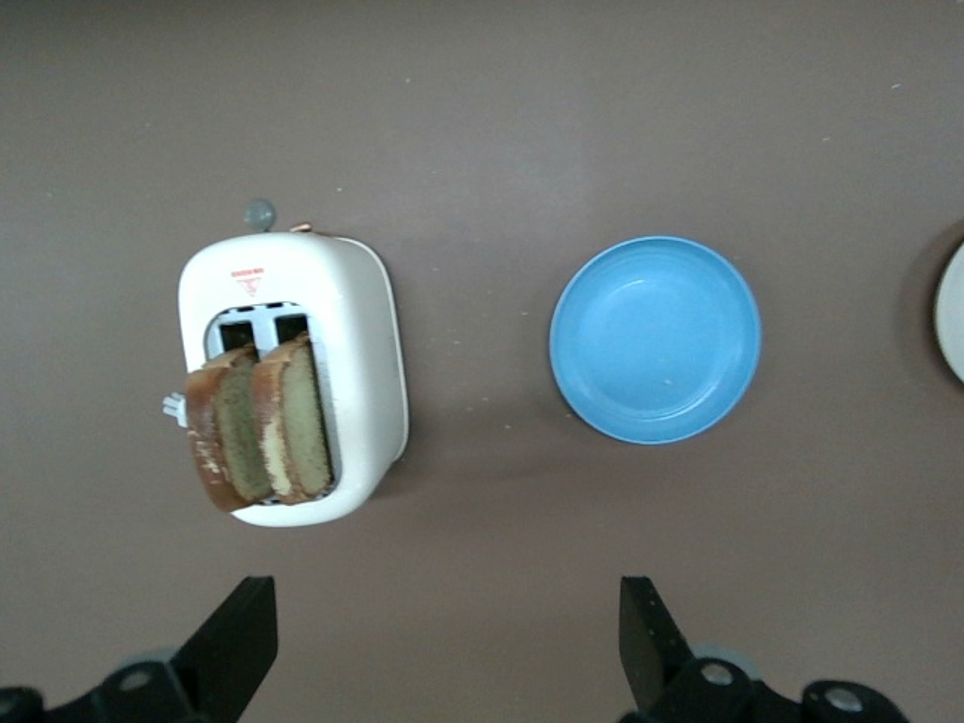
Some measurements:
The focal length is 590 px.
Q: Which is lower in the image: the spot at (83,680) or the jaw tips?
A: The spot at (83,680).
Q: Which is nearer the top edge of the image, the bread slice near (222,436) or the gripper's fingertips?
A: The bread slice near (222,436).
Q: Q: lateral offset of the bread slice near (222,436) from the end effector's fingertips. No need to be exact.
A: 16 centimetres to the left.
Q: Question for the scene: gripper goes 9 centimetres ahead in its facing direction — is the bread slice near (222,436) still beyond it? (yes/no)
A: Yes.
